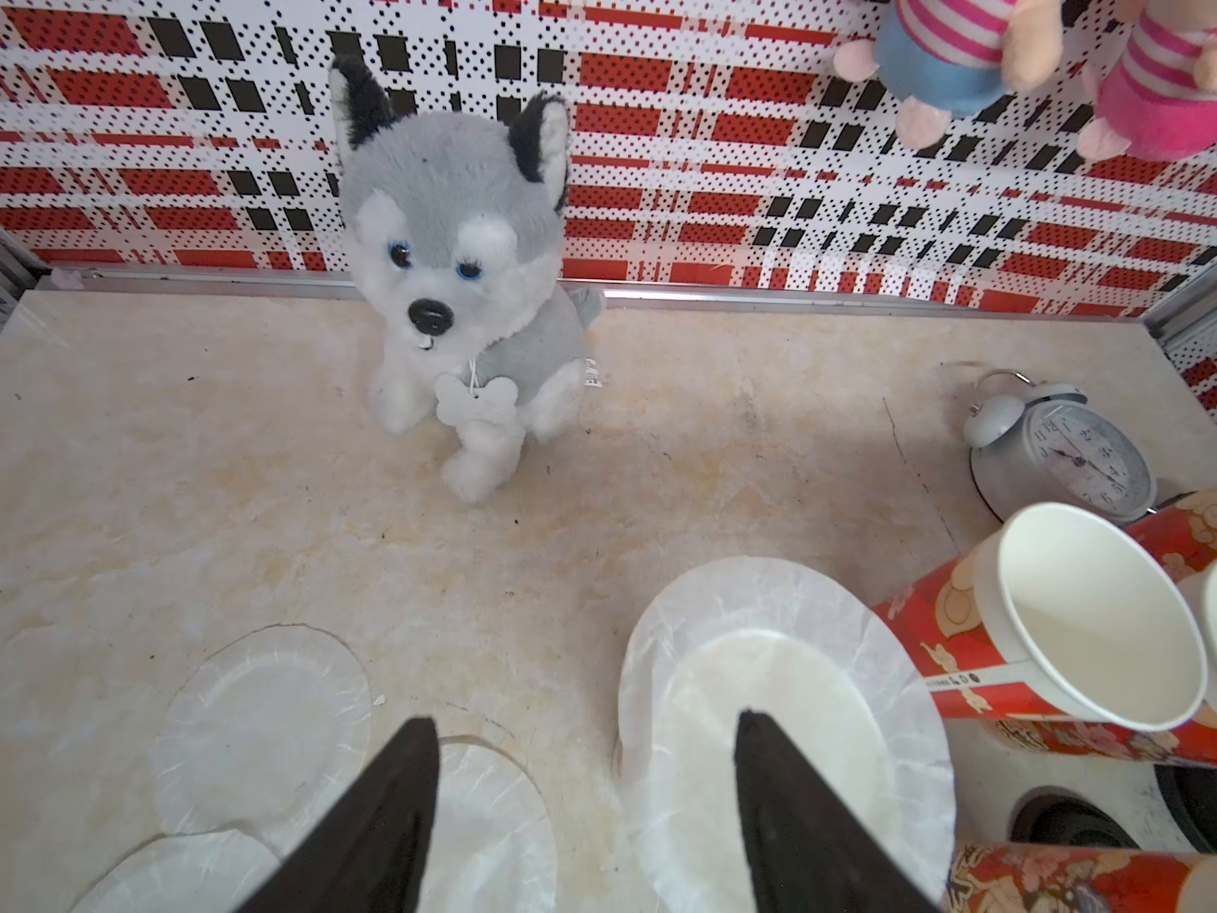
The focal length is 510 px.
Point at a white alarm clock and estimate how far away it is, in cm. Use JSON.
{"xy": [1046, 445], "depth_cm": 41.3}
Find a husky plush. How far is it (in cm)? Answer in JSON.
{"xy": [452, 188], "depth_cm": 23.7}
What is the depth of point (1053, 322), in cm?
56.7
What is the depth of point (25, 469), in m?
0.36
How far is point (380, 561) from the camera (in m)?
0.36
